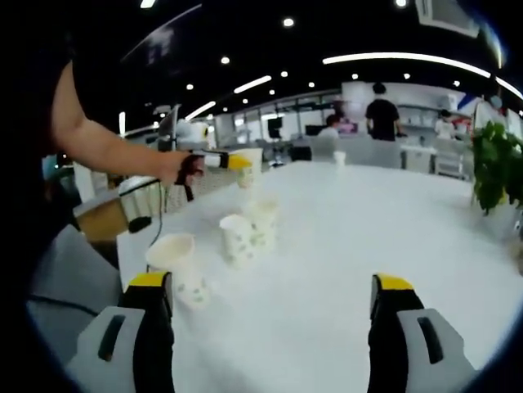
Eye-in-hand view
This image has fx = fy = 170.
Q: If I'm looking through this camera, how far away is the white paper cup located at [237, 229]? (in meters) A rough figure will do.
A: 0.27 meters
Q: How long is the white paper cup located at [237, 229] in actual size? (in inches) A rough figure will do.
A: 4 inches
